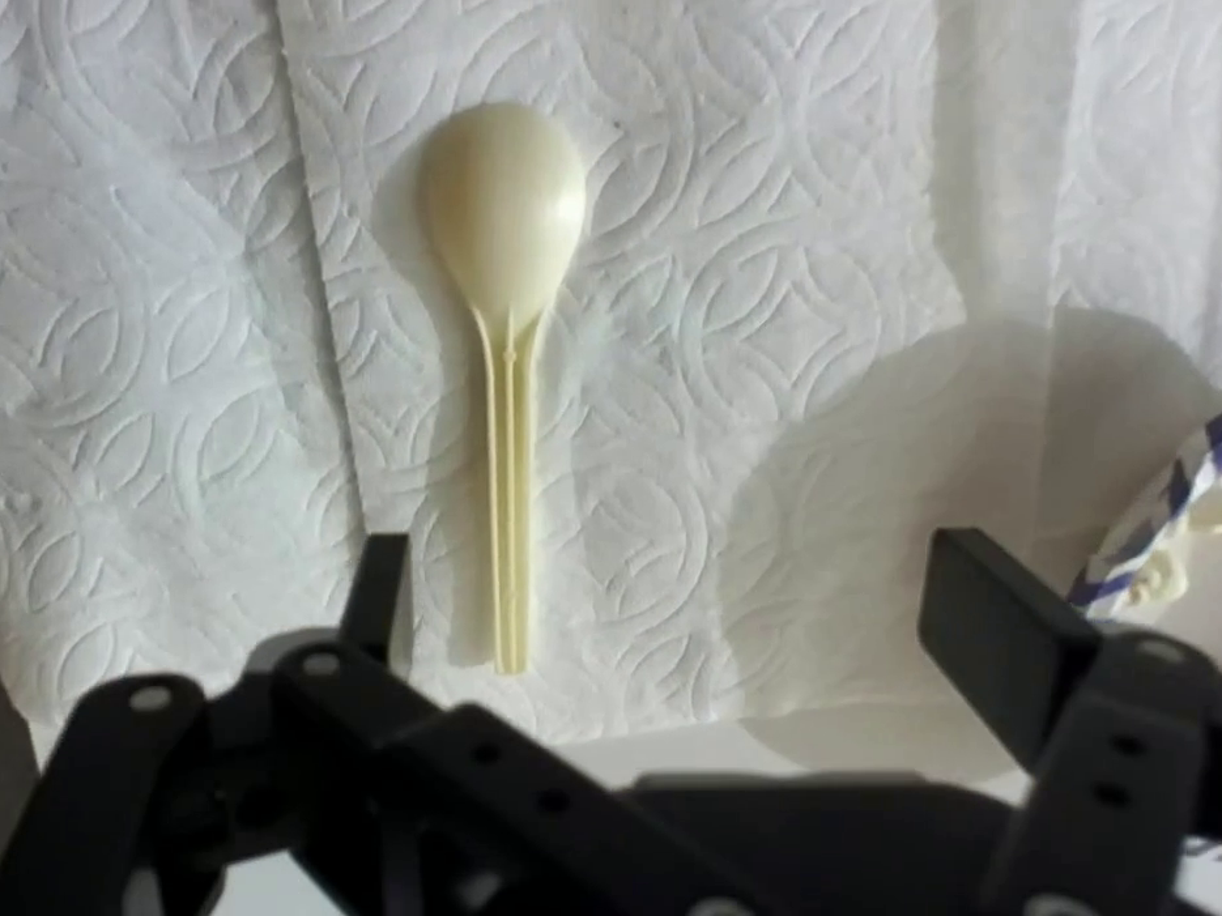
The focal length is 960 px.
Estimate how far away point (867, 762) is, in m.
0.293
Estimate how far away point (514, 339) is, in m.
0.237
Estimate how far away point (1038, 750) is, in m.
0.132
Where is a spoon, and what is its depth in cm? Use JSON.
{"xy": [501, 160], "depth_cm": 21.9}
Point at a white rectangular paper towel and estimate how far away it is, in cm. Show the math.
Position in the image: (791, 388)
Endpoints: (341, 367), (1042, 285)
Span in pixels = √((1042 − 341)² + (367 − 285)²) = 706 px
Physical span ≈ 17.8 cm
Distance = focal length × physical span ÷ span in pixels = 960 × 17.8 ÷ 706 = 24.2 cm
